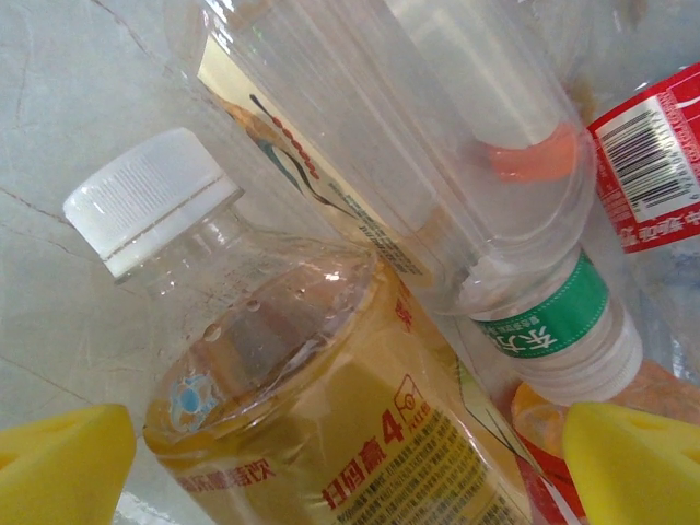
distance from camera to the point at <216, 47>	8.5 centimeters
sensor-to-point at <65, 37> distance	10.6 centimeters
depth at the point at <436, 26>	11.1 centimeters
measured depth of the point at <689, 272>	17.5 centimeters
camera proximity the point at <563, 323> vs the point at <313, 49>	The point at <313, 49>
